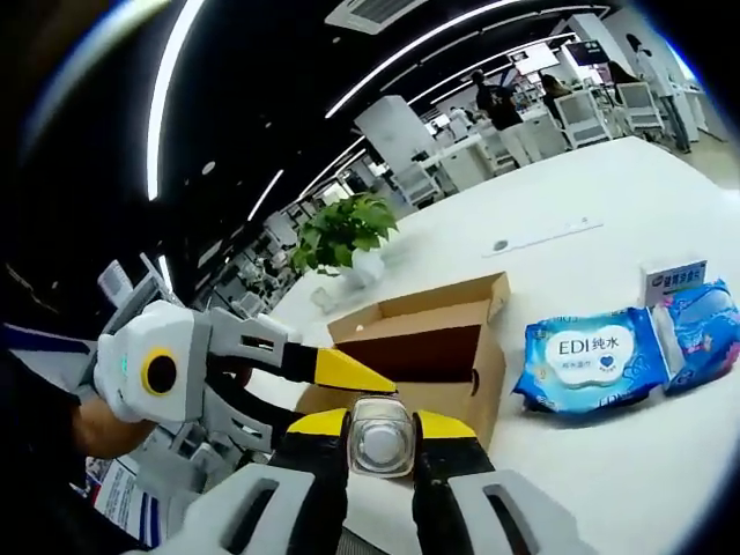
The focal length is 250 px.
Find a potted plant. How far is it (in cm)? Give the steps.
Position in the image: (340, 239)
Edges: (306, 222), (377, 248)
Apparent size = √((377 − 306)² + (248 − 222)²) = 76 px
Actual size ≈ 22.8 cm
Distance from the camera = focal length × actual size ÷ apparent size = 250 × 22.8 ÷ 76 = 75.0 cm
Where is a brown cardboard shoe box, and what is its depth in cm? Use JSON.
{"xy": [430, 340], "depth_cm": 31.3}
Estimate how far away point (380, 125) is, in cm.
454.0
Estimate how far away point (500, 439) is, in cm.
21.8
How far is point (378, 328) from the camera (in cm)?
44.7
